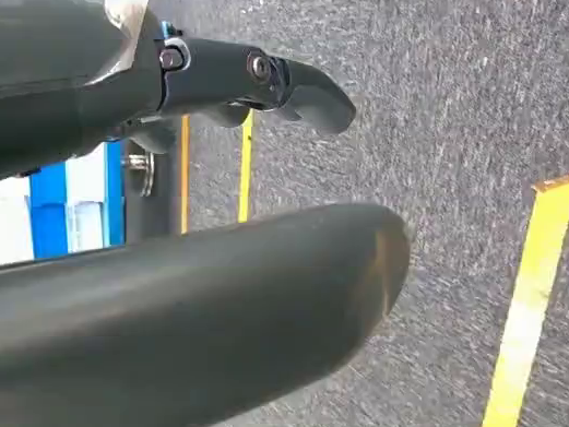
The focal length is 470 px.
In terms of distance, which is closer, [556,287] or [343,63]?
[556,287]

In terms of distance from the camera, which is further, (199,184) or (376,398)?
(199,184)

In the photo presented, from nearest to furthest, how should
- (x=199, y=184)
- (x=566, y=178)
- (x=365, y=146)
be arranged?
(x=566, y=178) < (x=365, y=146) < (x=199, y=184)

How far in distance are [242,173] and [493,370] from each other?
2.078 ft

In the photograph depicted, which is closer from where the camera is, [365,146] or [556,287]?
[556,287]

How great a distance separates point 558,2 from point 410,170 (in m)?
0.25

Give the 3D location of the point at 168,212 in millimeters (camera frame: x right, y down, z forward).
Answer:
(-353, -3, 1400)

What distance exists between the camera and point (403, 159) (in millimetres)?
677

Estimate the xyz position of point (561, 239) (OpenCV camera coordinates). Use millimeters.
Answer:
(291, 28, 517)

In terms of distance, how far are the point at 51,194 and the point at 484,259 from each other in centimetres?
120.3

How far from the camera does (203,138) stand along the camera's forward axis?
118.2cm

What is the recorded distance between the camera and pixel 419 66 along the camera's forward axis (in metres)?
0.65

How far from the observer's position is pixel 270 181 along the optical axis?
0.95 m

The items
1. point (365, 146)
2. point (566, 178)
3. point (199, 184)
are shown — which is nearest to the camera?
point (566, 178)

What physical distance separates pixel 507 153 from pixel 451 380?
11.86 inches

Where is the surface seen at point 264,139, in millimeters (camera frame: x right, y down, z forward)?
(-42, -149, 951)

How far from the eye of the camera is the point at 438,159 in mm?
632

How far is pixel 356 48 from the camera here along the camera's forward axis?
73.8cm

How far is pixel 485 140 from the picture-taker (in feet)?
1.90

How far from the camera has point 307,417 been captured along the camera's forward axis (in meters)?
0.89

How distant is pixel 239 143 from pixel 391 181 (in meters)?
0.44

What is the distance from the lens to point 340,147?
0.78 meters

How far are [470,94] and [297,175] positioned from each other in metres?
0.35
